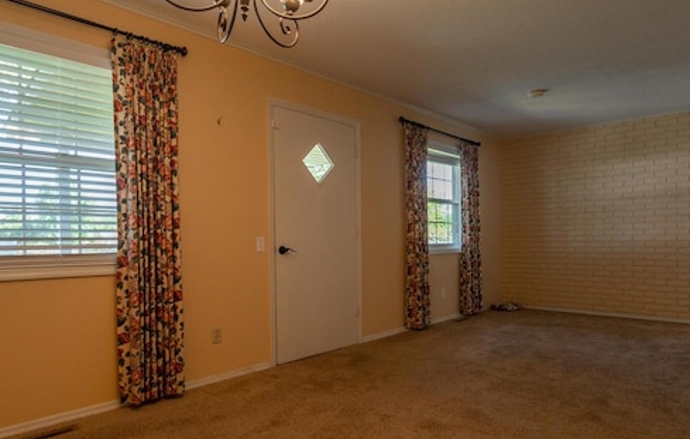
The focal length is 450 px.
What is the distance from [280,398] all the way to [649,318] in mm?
4827

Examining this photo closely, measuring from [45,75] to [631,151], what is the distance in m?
6.06

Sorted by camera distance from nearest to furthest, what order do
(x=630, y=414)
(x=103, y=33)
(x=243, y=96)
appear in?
1. (x=630, y=414)
2. (x=103, y=33)
3. (x=243, y=96)

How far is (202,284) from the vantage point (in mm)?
3283

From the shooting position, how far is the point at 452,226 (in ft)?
19.0

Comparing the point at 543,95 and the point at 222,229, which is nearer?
the point at 222,229

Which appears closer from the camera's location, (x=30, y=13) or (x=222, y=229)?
(x=30, y=13)

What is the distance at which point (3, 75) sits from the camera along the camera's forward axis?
8.57ft

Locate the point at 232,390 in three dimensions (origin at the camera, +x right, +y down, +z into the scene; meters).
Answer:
(-0.78, 1.20, 3.14)

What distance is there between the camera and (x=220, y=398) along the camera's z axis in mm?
2979

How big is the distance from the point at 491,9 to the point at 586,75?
1708mm

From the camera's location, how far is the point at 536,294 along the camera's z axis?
6312mm

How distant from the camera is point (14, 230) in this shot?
2.61 meters

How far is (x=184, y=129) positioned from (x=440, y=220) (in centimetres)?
339

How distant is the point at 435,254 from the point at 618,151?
2809 mm

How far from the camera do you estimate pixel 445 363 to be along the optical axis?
3642 millimetres

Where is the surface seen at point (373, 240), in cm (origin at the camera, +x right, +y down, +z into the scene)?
(31, 23, 465)

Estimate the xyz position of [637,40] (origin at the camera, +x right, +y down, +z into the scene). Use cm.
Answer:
(223, -136, 330)

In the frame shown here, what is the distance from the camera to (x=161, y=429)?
2527 mm

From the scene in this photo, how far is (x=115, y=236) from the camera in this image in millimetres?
2946

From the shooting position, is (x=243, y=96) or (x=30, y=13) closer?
(x=30, y=13)

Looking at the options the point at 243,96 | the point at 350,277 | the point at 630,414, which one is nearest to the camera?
the point at 630,414

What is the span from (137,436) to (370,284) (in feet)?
8.56
